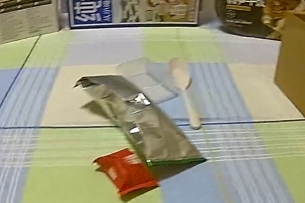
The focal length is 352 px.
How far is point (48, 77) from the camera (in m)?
0.548
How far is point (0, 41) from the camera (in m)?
0.649
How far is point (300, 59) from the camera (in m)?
0.456
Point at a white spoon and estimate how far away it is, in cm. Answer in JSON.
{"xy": [185, 89], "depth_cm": 51.9}
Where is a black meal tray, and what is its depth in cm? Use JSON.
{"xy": [260, 2], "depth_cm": 65.3}
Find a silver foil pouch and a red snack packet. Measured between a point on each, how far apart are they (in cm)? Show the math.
Silver foil pouch: at (143, 122), depth ~ 38.5 cm
Red snack packet: at (126, 173), depth ~ 36.1 cm
Gap in the image plane ~ 5.8 cm
Depth gap = 38.5 - 36.1 = 2.4 cm
Total distance = sqrt(gap in the image plane**2 + depth gap**2) = sqrt(5.8**2 + 2.4**2) = 6.3 cm
